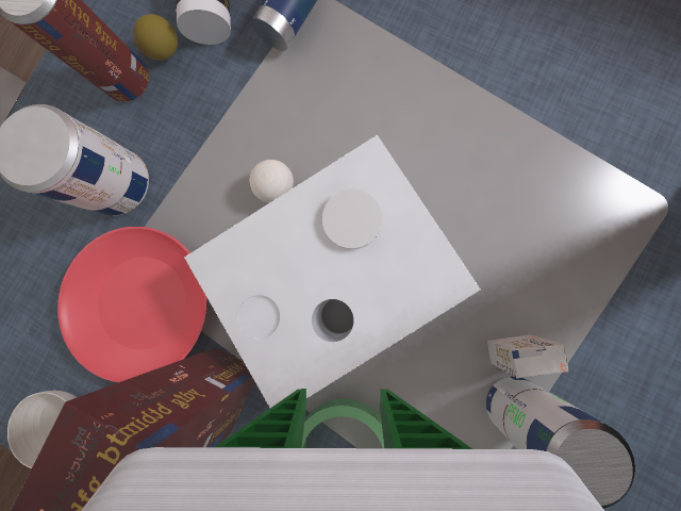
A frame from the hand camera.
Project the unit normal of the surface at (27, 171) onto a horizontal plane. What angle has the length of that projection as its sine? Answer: 0°
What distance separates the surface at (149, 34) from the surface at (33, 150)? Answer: 16.9 centimetres
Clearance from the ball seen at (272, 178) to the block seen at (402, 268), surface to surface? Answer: 1.1 centimetres
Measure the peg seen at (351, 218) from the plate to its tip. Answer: 0.8 centimetres
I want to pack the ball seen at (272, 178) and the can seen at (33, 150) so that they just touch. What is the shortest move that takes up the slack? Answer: 11.8 centimetres
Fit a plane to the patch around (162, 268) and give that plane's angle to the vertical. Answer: 89°
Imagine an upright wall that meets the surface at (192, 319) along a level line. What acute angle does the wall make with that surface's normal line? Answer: 29°
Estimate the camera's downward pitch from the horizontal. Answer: 83°
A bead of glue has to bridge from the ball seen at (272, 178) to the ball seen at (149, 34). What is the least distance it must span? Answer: 16.2 centimetres
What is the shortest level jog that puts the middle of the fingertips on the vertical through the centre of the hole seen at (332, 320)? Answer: 2.6 centimetres
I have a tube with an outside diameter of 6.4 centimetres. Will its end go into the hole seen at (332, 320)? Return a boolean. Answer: false
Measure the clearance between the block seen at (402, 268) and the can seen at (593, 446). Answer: 8.9 centimetres
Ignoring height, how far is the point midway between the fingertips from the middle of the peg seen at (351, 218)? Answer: 9.8 centimetres
